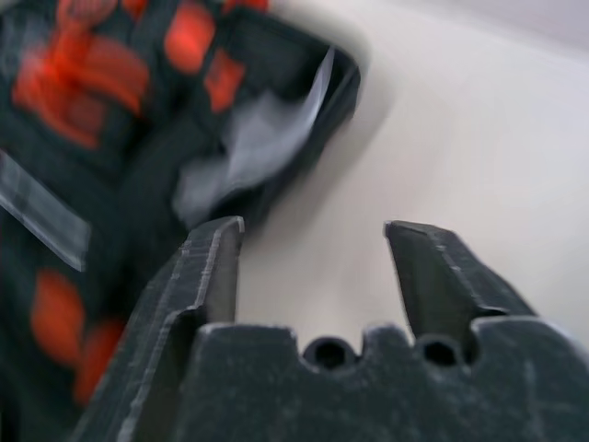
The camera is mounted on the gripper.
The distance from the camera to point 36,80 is 20.7 cm.
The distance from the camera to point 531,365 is 5.9 cm.
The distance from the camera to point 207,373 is 5.6 cm.
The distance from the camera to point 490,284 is 6.8 cm.
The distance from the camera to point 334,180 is 18.5 cm.
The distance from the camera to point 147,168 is 18.4 cm.
